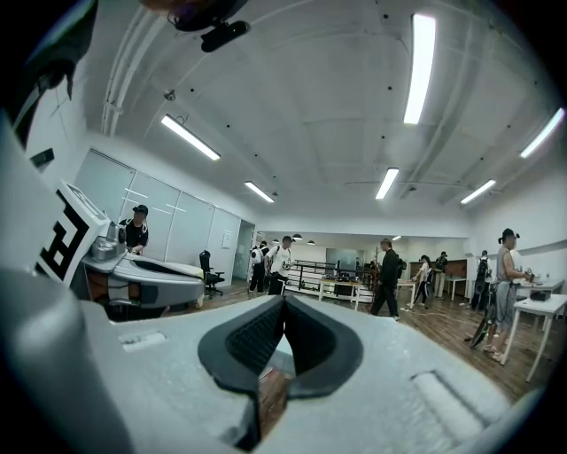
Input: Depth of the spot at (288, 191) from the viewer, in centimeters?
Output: 503.6 cm
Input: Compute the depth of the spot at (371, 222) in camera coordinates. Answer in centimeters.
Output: 388.6 cm
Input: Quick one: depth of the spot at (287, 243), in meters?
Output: 2.783 m
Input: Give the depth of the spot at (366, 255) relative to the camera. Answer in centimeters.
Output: 658.9 cm
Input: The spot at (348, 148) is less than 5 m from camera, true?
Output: Yes
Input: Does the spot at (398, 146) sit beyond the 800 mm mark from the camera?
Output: Yes
